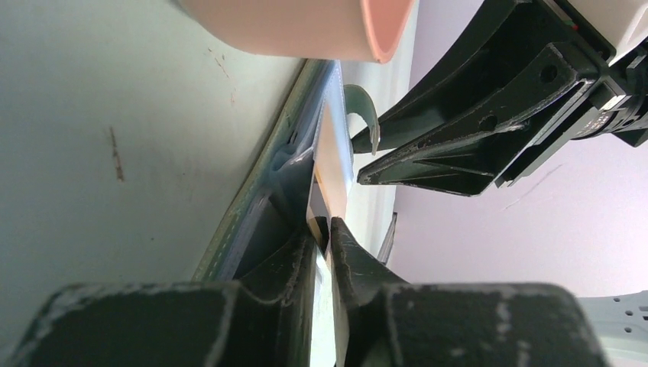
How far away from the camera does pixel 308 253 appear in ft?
0.368

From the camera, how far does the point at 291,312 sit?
0.063 meters

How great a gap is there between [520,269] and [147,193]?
810mm

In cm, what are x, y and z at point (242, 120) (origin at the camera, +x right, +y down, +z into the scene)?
(-2.6, -2.0, 10.1)

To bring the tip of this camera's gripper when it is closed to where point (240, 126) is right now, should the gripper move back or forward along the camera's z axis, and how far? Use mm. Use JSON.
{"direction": "back", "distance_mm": 49}

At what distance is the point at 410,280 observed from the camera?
2.629 feet

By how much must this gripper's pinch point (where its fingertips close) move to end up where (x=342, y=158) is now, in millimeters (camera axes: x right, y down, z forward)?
(10, -31, 23)

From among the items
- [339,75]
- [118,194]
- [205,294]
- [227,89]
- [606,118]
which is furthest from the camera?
[606,118]

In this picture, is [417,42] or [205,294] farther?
[417,42]

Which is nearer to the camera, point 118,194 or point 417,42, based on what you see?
point 118,194

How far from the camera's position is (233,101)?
3.74 inches

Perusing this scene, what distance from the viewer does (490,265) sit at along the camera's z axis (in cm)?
72.9

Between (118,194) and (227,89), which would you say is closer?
(118,194)

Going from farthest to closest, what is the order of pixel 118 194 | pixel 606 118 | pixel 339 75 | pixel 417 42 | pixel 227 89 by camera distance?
pixel 417 42 → pixel 606 118 → pixel 339 75 → pixel 227 89 → pixel 118 194

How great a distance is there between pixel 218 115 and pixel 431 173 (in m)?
0.152

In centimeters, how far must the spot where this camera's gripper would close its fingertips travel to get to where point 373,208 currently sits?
26.7

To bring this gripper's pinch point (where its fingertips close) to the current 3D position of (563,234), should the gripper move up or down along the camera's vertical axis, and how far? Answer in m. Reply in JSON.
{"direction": "down", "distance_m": 0.084}

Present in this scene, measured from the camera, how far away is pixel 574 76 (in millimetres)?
133

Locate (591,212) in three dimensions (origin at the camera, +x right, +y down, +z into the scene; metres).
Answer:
(0.522, 0.054, 0.638)

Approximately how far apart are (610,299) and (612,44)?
34.6 centimetres

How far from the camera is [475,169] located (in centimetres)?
19.4

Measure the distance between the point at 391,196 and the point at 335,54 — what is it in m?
0.574

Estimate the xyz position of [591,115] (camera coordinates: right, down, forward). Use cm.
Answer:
(12.7, -3.3, 15.5)

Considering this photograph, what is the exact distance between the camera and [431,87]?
0.189 metres

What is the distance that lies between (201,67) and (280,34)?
0.028 meters

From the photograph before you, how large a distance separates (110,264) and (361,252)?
0.064 metres

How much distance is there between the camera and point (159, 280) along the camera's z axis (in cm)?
7.7
